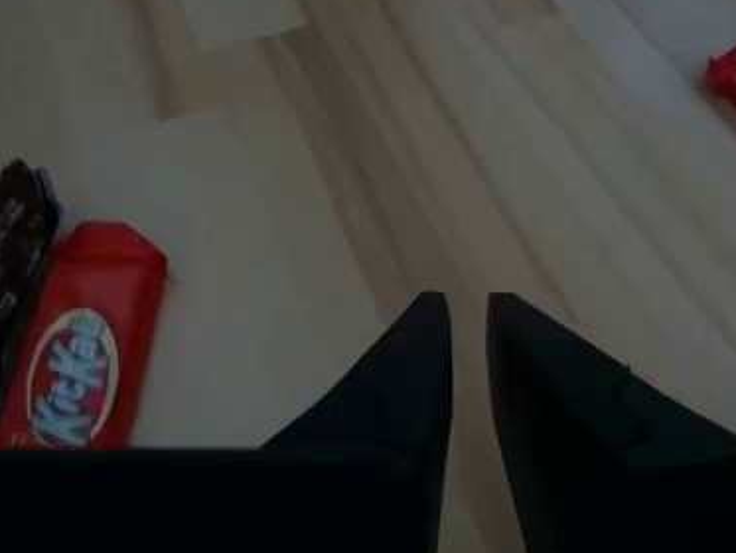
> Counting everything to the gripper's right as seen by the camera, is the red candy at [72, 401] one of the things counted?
no
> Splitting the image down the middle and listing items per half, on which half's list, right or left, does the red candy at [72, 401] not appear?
right
